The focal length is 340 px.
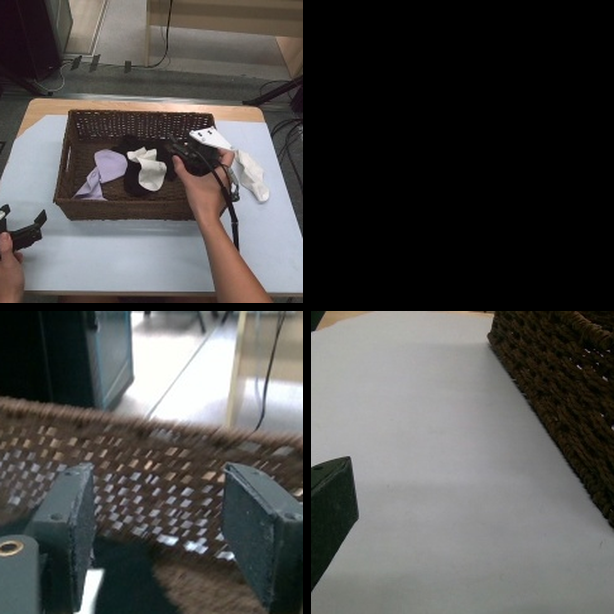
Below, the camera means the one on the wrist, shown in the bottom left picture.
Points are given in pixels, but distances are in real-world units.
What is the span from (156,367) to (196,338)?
27.60 inches

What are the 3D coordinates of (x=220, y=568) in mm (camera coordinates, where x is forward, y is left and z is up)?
(258, -52, -81)

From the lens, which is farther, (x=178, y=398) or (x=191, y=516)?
(x=178, y=398)

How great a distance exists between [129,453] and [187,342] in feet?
9.147

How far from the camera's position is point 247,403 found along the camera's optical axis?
62.35 inches

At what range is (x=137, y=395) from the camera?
2.072 metres

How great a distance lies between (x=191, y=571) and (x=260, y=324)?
4.069ft

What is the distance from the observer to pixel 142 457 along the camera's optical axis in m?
0.231

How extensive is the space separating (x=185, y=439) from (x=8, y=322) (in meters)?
1.244

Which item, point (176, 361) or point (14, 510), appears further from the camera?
point (176, 361)

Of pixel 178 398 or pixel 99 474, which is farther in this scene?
pixel 178 398

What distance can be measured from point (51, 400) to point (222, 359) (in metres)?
1.451

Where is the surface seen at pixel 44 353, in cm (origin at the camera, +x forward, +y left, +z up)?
(127.4, 40.9, 41.3)

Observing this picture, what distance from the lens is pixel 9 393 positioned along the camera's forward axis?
4.706ft

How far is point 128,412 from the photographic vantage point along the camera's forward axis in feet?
6.244

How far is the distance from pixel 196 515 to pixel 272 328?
4.025ft

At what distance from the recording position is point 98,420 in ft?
0.736

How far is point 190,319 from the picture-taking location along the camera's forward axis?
3.405 metres

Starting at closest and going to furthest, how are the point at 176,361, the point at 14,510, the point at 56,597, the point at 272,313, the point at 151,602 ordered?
the point at 56,597 < the point at 151,602 < the point at 14,510 < the point at 272,313 < the point at 176,361

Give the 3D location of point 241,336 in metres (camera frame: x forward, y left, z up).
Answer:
(1.329, -0.343, 0.481)

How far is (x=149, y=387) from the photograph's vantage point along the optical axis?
7.083ft

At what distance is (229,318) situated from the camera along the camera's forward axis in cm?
330.6

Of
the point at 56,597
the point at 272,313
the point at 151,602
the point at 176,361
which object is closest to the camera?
the point at 56,597
